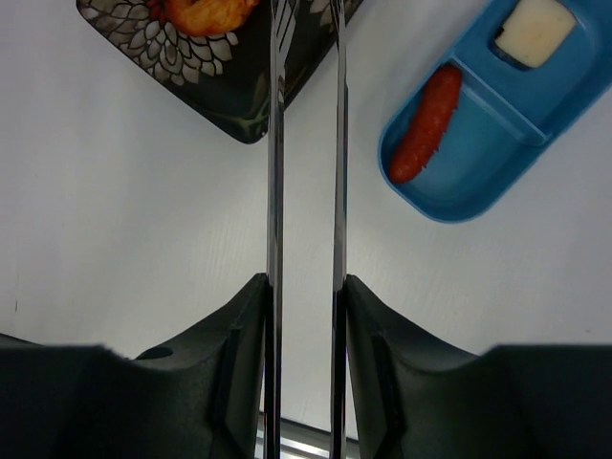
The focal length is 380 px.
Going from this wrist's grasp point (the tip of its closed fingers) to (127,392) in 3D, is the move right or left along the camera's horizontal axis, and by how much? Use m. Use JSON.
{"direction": "left", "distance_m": 0.019}

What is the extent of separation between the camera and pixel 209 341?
8.2 cm

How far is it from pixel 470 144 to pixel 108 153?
0.330 metres

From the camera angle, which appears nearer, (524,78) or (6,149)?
(524,78)

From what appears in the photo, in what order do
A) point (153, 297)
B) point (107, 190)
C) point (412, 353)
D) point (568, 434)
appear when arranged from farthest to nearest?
point (153, 297) > point (107, 190) > point (412, 353) > point (568, 434)

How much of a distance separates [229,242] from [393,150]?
175 millimetres

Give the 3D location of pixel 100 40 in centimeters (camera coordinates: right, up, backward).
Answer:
(-18.7, 17.3, -33.1)

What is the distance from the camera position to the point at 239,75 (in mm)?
314

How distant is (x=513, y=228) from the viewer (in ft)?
1.062

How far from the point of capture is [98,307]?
1.327ft

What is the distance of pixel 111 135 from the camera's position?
0.352m

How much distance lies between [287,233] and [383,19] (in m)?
0.197

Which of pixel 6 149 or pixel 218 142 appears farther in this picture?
pixel 6 149

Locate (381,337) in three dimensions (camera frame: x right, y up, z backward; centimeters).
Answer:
(1.6, -2.3, -8.5)

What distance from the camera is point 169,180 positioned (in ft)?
1.168

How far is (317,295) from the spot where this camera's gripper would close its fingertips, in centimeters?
22.0

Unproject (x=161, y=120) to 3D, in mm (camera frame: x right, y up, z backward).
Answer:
(-137, 104, -342)

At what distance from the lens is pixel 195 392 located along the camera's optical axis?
2.15 inches

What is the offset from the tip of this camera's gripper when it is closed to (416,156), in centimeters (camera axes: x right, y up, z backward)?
(8.4, 7.9, -13.9)

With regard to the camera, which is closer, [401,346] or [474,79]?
[401,346]

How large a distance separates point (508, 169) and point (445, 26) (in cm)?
12.3

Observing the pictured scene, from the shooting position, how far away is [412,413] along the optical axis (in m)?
0.055

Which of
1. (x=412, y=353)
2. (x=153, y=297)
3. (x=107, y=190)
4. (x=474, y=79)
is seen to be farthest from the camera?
(x=153, y=297)

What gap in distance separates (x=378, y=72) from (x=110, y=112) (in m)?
0.246

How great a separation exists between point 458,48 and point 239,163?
204 millimetres

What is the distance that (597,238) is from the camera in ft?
1.037

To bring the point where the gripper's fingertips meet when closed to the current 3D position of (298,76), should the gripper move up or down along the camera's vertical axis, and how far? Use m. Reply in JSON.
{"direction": "up", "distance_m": 0.143}
